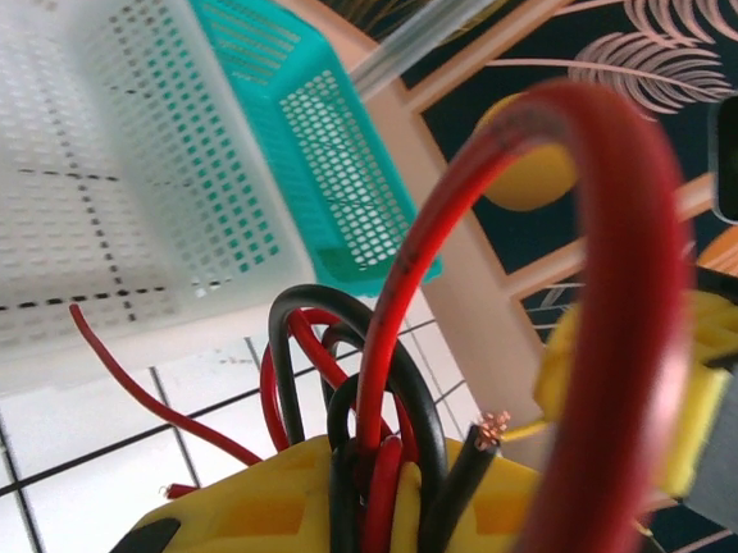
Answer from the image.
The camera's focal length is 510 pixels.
Prompt: Depth reading at the spot at pixel (194, 14)? A rough figure will do.
Response: It's roughly 0.41 m from the lens.

Prompt: Estimate how far from the lens the spot at pixel (51, 524) is. A rough figure will do.
Response: The spot at pixel (51, 524) sits about 0.26 m away.

Prompt: What distance is the spot at pixel (432, 55) from the camera at? A rough figure will do.
Response: Roughly 0.83 m from the viewpoint.

Prompt: I want the one farther from the camera, the spot at pixel (208, 132) or the spot at pixel (41, 336).
Response: I'd go with the spot at pixel (208, 132).

